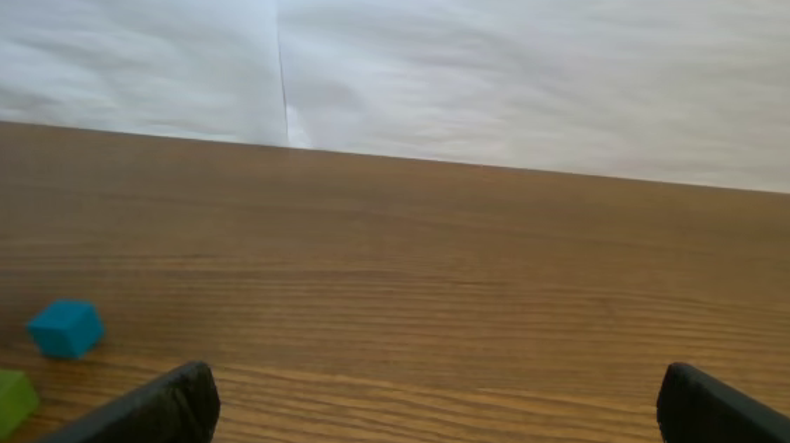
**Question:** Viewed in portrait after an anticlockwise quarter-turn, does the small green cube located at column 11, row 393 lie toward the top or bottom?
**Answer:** bottom

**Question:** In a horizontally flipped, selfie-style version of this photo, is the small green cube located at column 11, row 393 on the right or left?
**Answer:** right

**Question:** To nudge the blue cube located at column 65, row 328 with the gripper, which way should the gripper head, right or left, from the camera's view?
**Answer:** left

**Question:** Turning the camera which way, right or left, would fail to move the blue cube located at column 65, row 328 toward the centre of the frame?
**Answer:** right

